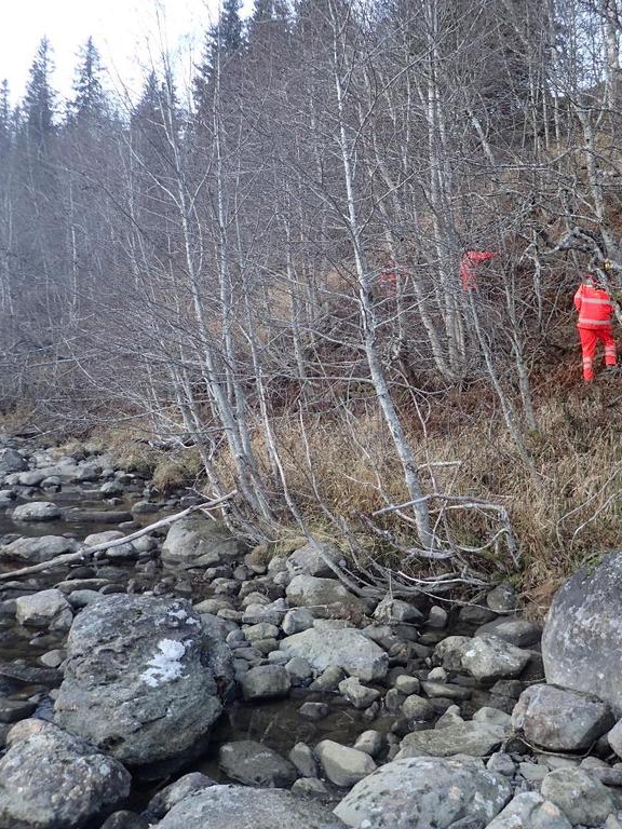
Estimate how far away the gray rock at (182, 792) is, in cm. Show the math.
Opposite edges: (143, 814), (206, 775)
True span ≈ 40.1 cm
Span in pixels = sqrt((206 - 143)^2 + (814 - 775)^2) = 74 px
Focal length ≈ 720 px
Distance = focal length * true span / span in pixels = 720 * 40.1 / 74 = 390.2 cm
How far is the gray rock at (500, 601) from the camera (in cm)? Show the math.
Opposite edges: (485, 599), (518, 599)
True span ≈ 29.0 cm
Span in pixels = 518 - 485 = 33 px
Distance = focal length * true span / span in pixels = 720 * 29.0 / 33 = 632.7 cm
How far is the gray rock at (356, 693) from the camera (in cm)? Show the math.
Opposite edges: (339, 682), (374, 703)
True span ≈ 28.2 cm
Span in pixels = sqrt((374 - 339)^2 + (703 - 682)^2) = 41 px
Distance = focal length * true span / span in pixels = 720 * 28.2 / 41 = 495.2 cm
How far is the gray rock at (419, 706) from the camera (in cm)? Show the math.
Opposite edges: (400, 708), (434, 708)
True span ≈ 22.7 cm
Span in pixels = 434 - 400 = 34 px
Distance = focal length * true span / span in pixels = 720 * 22.7 / 34 = 480.7 cm
